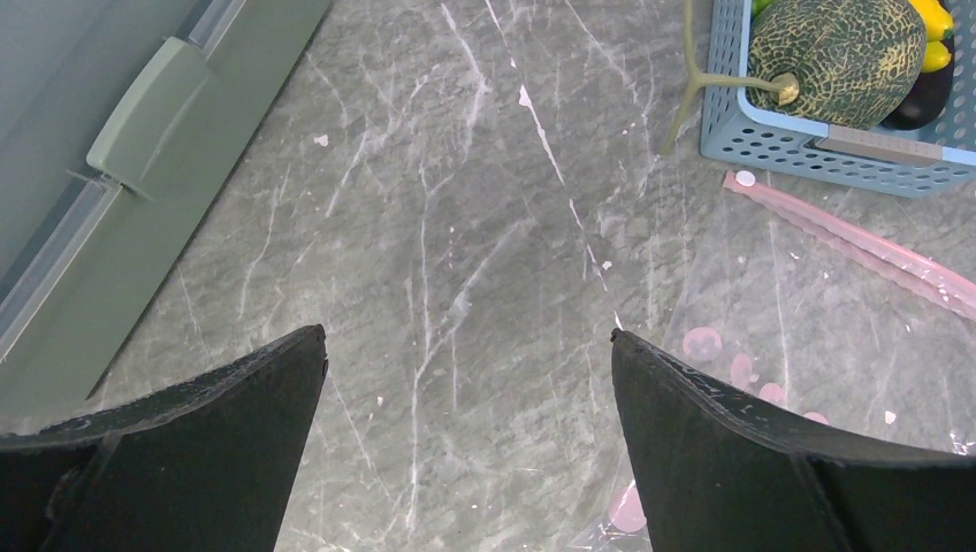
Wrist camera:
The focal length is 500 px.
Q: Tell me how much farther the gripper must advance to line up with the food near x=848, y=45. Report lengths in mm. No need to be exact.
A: About 242 millimeters
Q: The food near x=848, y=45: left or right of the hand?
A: Right
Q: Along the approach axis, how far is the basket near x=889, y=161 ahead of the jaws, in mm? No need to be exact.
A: About 220 millimeters
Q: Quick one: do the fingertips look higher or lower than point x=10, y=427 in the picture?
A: Higher
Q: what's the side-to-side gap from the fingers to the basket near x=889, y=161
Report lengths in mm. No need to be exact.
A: 303 millimeters to the right
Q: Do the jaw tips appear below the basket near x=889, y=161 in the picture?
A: Yes
